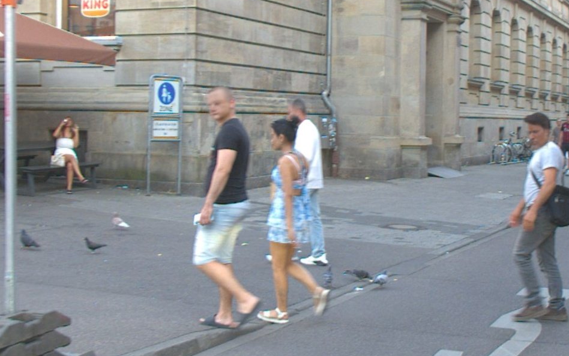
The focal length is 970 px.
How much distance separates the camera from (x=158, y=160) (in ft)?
59.8

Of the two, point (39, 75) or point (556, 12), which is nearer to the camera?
point (39, 75)

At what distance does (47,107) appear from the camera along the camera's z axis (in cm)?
1938

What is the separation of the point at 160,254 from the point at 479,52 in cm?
2540

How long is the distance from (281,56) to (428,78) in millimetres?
7243

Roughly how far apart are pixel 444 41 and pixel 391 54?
415cm

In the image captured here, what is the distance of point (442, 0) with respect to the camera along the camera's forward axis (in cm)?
2579

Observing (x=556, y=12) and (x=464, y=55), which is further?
(x=556, y=12)

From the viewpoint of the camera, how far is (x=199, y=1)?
713 inches

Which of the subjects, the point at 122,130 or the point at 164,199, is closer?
the point at 164,199

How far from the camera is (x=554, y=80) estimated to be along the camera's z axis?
4992 centimetres

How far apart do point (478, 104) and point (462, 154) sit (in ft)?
23.3

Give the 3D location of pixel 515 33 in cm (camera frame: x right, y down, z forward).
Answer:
(986, -584, 4068)

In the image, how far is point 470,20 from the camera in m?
32.9

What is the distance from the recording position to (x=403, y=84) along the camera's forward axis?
958 inches

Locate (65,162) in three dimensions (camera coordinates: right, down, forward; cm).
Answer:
(-380, -27, 1701)

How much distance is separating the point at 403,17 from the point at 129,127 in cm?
872

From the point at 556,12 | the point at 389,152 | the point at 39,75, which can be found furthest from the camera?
the point at 556,12

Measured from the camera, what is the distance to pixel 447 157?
89.8ft

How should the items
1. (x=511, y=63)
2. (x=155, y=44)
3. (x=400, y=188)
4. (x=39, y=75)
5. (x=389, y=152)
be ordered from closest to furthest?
(x=155, y=44) < (x=39, y=75) < (x=400, y=188) < (x=389, y=152) < (x=511, y=63)

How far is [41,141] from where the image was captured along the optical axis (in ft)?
63.8

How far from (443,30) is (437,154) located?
11.0ft

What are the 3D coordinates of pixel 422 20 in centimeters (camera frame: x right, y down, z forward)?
(346, -379, 2410)
